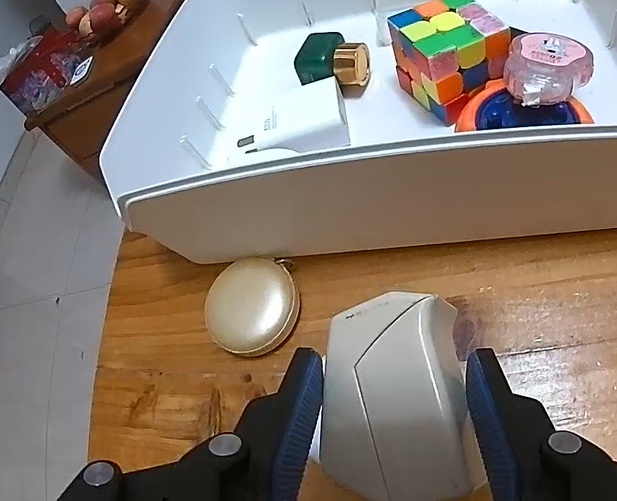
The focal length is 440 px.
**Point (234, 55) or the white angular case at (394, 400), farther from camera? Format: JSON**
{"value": "point (234, 55)"}

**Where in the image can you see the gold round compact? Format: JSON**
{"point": [251, 318]}

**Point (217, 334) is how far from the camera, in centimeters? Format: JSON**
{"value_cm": 22}

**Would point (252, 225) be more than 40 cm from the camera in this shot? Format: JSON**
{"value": false}

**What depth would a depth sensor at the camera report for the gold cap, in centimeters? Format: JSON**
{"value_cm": 26}

